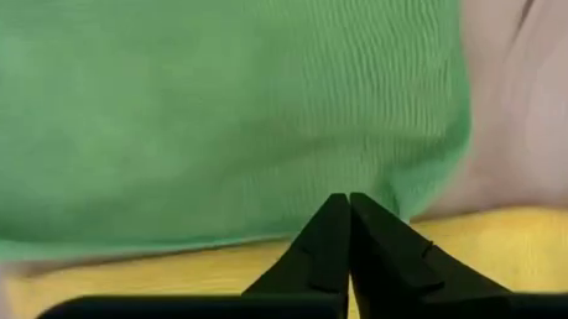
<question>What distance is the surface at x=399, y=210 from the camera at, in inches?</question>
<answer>4.9</answer>
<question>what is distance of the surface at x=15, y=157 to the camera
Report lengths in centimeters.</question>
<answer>11.8</answer>
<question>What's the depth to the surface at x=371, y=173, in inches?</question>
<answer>4.9</answer>
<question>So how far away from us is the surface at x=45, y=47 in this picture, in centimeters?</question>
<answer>11.5</answer>
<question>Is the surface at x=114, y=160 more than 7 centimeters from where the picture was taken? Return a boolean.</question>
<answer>True</answer>
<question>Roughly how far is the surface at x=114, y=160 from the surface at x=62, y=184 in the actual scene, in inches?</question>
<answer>0.7</answer>
